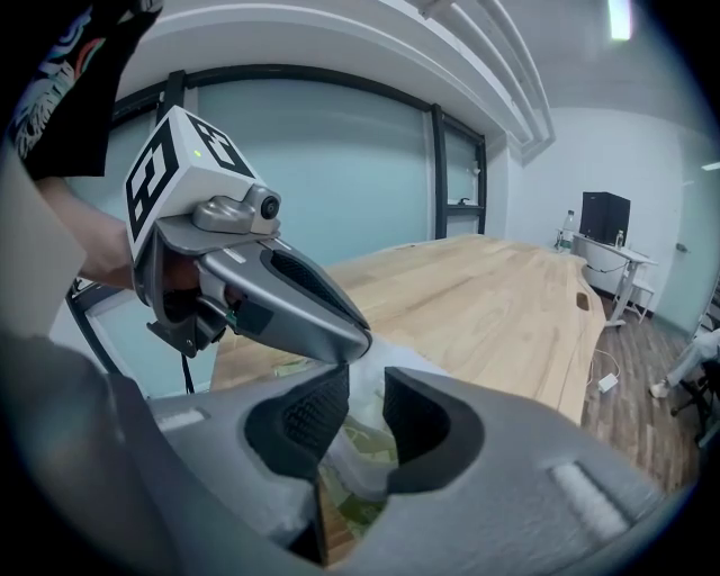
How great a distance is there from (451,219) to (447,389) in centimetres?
187.0

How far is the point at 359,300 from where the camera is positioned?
0.36m

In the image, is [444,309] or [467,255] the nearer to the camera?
[444,309]

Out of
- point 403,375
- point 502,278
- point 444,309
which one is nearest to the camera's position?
point 403,375

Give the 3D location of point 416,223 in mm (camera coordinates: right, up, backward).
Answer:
(441, 498, -1328)

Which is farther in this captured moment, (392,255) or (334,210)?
(334,210)

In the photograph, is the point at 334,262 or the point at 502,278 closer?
the point at 502,278

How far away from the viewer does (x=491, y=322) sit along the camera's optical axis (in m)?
0.25

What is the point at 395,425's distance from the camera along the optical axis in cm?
8.2

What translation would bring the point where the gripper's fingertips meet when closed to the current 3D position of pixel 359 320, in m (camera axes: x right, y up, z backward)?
(0.004, 0.029, -0.004)

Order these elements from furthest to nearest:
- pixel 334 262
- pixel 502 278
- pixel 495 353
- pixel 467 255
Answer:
pixel 334 262 > pixel 467 255 > pixel 502 278 > pixel 495 353

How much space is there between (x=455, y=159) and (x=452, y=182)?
0.836 ft

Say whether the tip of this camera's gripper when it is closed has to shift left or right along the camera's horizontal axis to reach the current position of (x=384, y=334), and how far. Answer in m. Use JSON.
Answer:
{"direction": "right", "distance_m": 0.039}

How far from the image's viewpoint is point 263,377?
0.19 meters

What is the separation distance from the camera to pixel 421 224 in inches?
53.59

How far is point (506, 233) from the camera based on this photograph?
1627 millimetres

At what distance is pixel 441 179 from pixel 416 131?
440 mm

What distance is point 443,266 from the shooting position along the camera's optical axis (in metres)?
0.52

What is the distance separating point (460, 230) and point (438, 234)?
21.67 inches

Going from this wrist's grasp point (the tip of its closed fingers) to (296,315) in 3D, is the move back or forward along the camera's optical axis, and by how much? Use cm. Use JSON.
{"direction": "back", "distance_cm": 2.8}

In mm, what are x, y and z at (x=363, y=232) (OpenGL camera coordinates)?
(4, 342, -1106)

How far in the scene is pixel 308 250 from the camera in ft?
3.14

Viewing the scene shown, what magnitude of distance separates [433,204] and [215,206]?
1579 millimetres

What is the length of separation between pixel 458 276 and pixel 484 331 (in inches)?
9.21

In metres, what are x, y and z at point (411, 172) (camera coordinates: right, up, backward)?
(0.365, 0.850, -1.144)

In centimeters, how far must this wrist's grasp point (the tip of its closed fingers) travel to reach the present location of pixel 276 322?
5.7

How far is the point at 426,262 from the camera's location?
55.6cm
